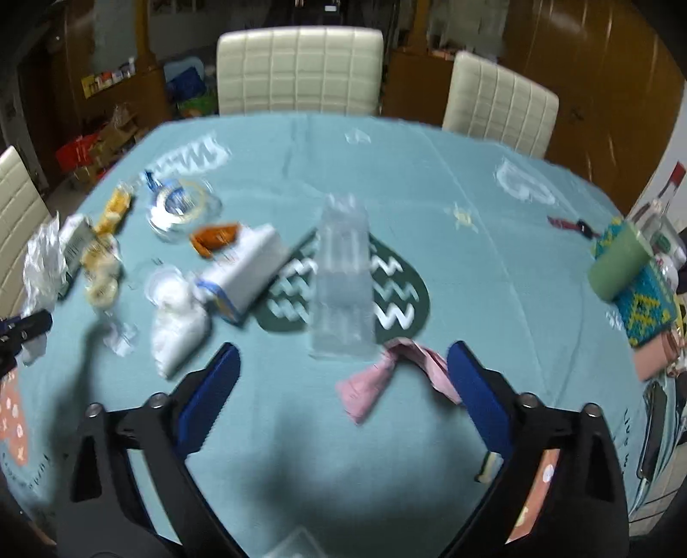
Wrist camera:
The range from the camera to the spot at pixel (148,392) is 6.0 inches.
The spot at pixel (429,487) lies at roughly 5.2 inches from the camera.
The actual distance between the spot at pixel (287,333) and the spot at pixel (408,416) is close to 4.4 inches.
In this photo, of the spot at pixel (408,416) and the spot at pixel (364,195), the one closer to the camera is the spot at pixel (408,416).
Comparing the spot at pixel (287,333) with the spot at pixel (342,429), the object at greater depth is the spot at pixel (287,333).
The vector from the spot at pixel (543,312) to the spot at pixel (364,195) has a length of 9.9 inches.
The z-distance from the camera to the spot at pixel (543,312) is 9.0 inches.
